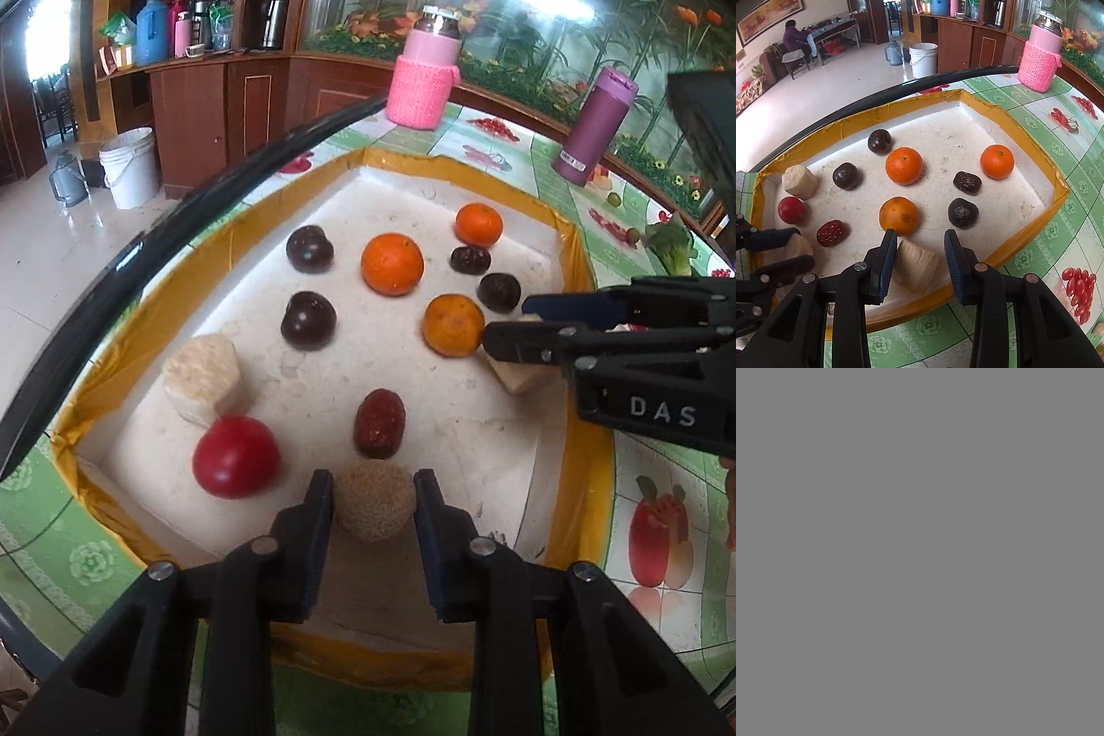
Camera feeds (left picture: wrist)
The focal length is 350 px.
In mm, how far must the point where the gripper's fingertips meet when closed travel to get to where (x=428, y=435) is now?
36

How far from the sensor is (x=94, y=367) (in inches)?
3.90

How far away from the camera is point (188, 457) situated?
12.4cm

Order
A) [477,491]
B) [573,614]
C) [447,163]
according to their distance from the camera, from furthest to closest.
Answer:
[447,163] → [477,491] → [573,614]

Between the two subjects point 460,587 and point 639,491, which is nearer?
point 460,587

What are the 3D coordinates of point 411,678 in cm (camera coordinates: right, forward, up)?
(1.1, 6.4, -8.1)

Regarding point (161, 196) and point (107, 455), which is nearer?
point (107, 455)

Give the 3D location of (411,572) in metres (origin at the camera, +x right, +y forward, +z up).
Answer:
(0.016, 0.114, -0.077)

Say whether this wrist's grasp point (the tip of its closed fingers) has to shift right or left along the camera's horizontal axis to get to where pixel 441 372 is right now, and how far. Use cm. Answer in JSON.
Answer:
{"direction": "right", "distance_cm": 3.5}

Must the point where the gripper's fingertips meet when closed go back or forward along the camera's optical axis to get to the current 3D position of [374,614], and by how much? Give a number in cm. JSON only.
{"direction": "back", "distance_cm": 2.5}

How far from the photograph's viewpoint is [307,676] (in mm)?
81

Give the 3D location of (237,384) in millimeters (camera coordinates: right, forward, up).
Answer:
(-46, 115, -5)

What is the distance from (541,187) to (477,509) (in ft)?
1.32

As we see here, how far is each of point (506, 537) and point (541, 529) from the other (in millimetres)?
16

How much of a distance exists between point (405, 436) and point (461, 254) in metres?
0.13

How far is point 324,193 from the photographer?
0.23 metres

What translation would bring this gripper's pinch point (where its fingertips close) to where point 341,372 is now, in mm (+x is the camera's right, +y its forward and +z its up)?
(-13, 32, 41)

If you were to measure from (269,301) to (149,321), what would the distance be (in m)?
0.07

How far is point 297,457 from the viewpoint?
0.441ft

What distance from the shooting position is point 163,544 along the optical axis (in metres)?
0.09

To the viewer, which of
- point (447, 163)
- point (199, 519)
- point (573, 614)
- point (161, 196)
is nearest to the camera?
point (573, 614)

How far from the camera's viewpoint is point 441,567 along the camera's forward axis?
0.07 metres

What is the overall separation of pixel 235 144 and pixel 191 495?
148.1cm

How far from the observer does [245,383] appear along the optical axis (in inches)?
5.83

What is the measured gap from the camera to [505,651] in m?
0.04

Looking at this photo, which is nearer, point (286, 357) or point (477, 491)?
point (477, 491)

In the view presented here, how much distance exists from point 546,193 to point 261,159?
1.057ft
